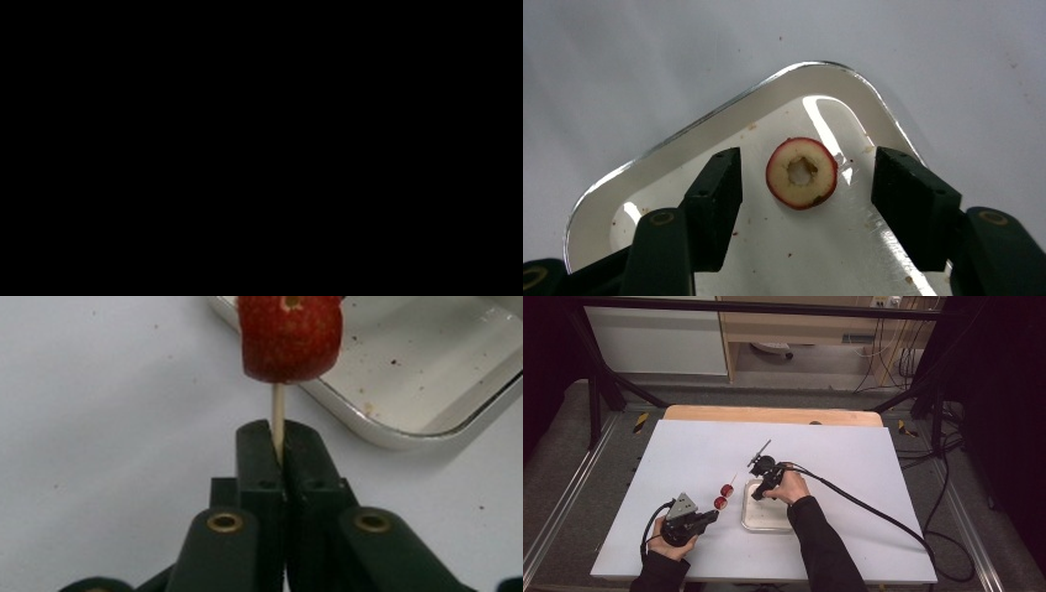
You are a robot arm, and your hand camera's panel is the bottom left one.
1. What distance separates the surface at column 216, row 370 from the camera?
roughly 0.190 meters
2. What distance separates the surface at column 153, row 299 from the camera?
roughly 0.213 meters
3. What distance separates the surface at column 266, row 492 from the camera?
roughly 0.078 meters
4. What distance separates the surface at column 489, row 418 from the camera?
roughly 0.195 meters
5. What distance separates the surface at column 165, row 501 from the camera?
roughly 0.150 meters
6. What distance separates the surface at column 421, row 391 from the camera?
roughly 0.195 meters
